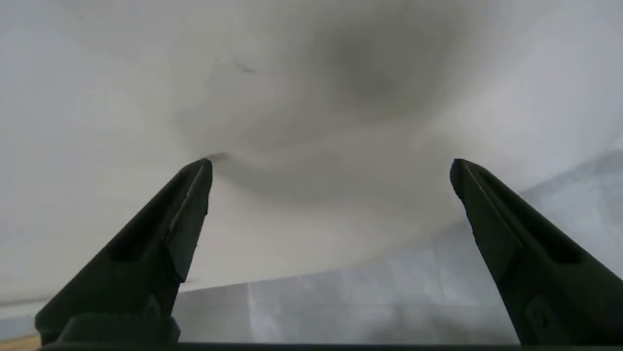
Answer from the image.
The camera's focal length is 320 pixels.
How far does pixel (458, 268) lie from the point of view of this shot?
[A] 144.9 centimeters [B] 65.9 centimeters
B
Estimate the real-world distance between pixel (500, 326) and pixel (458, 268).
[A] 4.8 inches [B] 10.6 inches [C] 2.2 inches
A
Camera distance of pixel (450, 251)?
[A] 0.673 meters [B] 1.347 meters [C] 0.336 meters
A
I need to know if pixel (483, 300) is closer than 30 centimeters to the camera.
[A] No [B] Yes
A
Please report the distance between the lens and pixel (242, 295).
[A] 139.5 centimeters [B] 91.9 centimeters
B
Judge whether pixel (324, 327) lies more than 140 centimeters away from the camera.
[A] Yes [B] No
B
